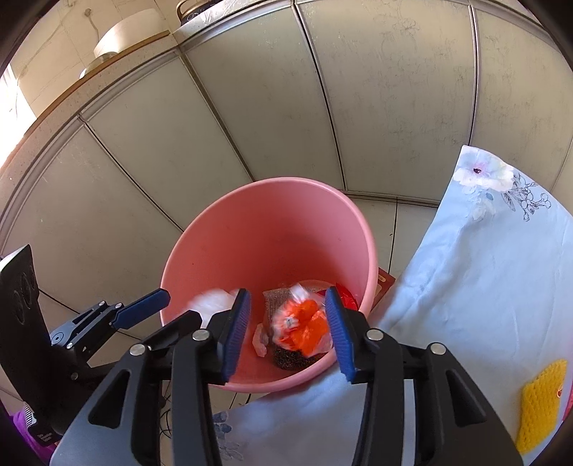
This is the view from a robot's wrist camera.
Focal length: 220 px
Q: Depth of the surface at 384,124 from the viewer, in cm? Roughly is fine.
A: Approximately 48cm.
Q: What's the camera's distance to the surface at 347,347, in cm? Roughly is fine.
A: Roughly 7cm from the viewpoint.
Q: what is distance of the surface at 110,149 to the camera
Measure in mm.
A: Roughly 360mm from the viewpoint.
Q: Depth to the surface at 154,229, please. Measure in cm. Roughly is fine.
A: I'd say 52cm.
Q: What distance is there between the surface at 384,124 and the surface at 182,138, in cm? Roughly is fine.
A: Straight line: 56cm.
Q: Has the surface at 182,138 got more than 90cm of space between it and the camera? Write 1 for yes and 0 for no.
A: 0
